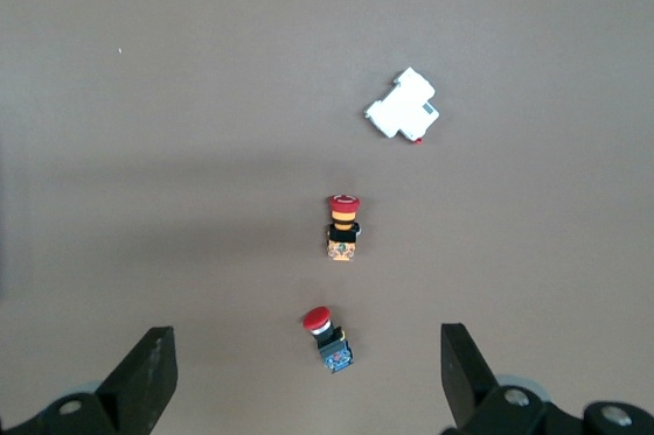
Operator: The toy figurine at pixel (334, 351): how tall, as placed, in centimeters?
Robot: 2.9
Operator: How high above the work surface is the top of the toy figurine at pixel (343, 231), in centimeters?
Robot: 3.0
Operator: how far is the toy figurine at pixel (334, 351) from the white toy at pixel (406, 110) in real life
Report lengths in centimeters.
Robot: 31.8
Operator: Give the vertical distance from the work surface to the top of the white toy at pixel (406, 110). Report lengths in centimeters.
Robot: 3.4
